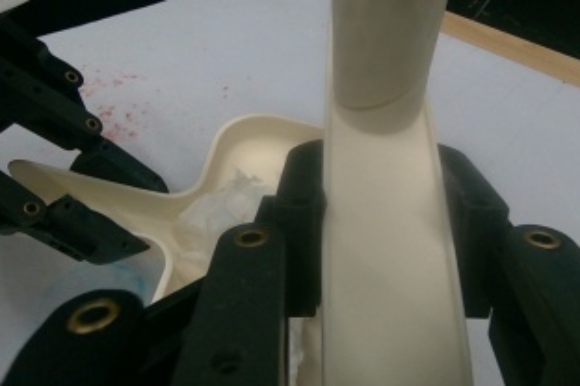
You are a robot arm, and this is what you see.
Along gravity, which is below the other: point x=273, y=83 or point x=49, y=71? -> point x=273, y=83
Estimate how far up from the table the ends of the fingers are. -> 110 mm
